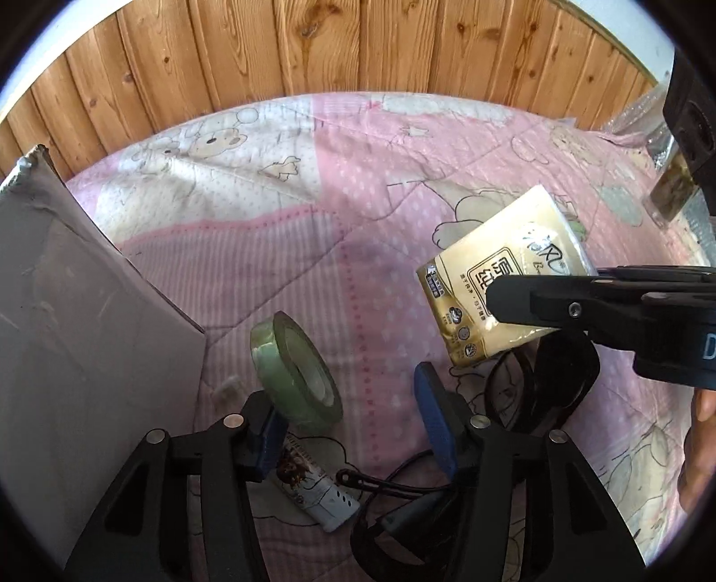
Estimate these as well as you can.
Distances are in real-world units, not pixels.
[request] Measure how far the spot at x=144, y=259 and the spot at x=522, y=451 are from each other. Answer in a sentence.
[reply] I get 220 mm.
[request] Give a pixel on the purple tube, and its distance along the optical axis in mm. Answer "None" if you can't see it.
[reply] None
[request] Find the small printed tube and give the pixel. Answer "None" if you can't see it.
[reply] x=316, y=490
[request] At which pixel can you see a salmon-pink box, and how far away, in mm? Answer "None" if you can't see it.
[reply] None
[request] Tell me the distance from the viewpoint to the pink quilt seen at x=358, y=224. Answer in a sentence. Answer "None" if you can't see it.
[reply] The camera is 149 mm from the pink quilt seen at x=358, y=224.
